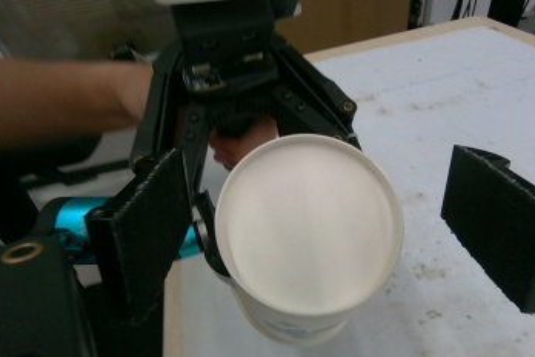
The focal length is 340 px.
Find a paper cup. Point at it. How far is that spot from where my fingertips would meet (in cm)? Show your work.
Where the fingertips would meet: at (317, 203), depth: about 11.2 cm
Paper cup: at (309, 220), depth: about 8.9 cm
Ahead = object depth - fingertip depth = 8.9 - 11.2 = -2.3 cm
Right of the fingertips: about -0.4 cm
Down from the fingertips: about 0.3 cm
Total distance = sqrt(ahead^2 + right^2 + down^2) = sqrt((-2.3)^2 + (-0.4)^2 + 0.3^2) = 2.4 cm
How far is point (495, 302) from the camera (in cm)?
21.3
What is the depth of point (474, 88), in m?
0.407
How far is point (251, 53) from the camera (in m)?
0.175
